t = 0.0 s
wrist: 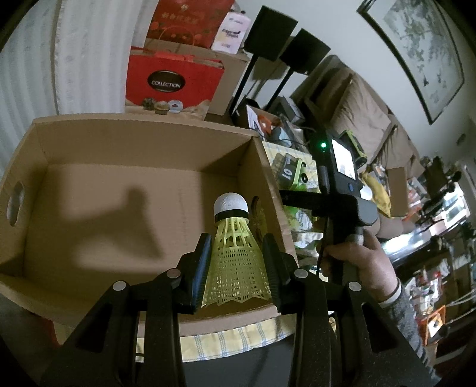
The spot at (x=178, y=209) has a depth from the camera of 9.9 in.
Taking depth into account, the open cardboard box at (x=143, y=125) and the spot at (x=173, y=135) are 1.7 in apart.
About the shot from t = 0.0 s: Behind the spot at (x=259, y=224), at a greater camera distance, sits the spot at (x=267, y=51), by 13.4 in.
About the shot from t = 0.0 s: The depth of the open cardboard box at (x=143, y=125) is 8.0 in.
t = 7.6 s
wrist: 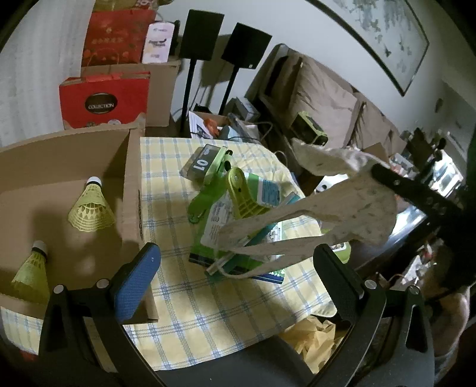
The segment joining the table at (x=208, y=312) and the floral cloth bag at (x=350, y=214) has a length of 7.8 in.
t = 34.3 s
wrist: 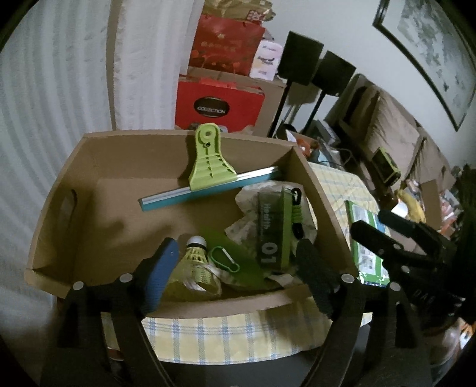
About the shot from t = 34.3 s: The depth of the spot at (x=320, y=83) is 30.3 in.
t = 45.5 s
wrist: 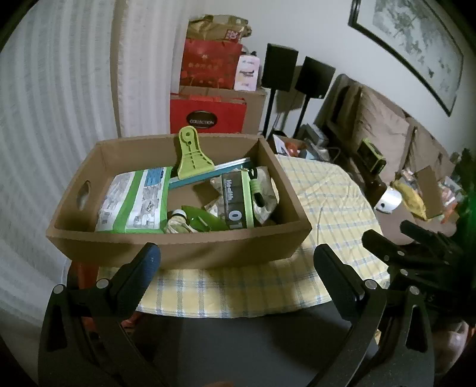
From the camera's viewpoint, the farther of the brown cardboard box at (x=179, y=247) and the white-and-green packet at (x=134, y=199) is the white-and-green packet.
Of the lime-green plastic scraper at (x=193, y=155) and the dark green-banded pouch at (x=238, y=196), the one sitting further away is the lime-green plastic scraper.
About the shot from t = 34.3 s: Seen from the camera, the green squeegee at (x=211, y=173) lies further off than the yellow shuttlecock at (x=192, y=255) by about 3.2 in.
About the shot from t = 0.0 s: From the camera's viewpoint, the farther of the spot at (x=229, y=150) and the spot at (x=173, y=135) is the spot at (x=229, y=150).
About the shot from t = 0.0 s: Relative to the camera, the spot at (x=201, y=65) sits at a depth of 17.2 in.
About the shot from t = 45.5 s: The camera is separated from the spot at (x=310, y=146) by 34.0 in.
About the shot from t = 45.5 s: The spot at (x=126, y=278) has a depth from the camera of 2.6 in.
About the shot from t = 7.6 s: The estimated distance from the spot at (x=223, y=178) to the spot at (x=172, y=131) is 19.2 in.
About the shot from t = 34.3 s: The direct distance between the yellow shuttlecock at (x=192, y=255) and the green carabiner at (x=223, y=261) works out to 1.5 in.
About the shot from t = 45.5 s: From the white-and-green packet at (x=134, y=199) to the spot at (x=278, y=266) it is 10.2 in.
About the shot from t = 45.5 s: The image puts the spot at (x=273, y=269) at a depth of 10.4 in.
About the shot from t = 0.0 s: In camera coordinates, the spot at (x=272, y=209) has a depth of 8.1 in.
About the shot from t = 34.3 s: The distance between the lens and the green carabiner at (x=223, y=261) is 8.4 in.
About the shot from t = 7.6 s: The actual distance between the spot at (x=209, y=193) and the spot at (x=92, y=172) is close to 7.9 in.
